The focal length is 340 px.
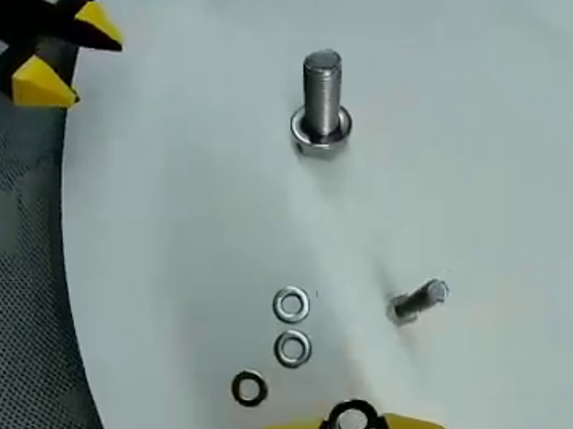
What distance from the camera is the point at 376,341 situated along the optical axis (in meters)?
0.165

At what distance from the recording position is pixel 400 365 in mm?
158

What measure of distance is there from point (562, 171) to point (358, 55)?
18.3 centimetres

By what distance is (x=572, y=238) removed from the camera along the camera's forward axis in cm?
17.2

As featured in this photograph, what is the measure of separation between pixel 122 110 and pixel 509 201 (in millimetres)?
302

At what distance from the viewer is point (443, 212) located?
189 millimetres

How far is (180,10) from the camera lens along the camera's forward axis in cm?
31.0

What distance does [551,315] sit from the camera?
0.155m

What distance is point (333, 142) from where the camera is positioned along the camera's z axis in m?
0.196

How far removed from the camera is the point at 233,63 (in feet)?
0.846

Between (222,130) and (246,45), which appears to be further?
(246,45)

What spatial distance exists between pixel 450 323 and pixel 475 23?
0.966 feet

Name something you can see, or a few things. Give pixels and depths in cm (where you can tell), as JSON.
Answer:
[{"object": "washer", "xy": [350, 421]}, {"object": "smaller bolt", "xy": [419, 302], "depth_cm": 12.8}]

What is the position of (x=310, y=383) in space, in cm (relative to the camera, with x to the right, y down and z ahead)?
(1.1, 8.7, 16.0)

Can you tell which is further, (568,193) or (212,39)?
(212,39)

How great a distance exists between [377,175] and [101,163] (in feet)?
0.667

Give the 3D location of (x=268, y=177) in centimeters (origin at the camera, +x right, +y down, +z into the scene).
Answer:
(-1.1, -2.3, 21.0)

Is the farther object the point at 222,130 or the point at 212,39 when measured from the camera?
the point at 212,39
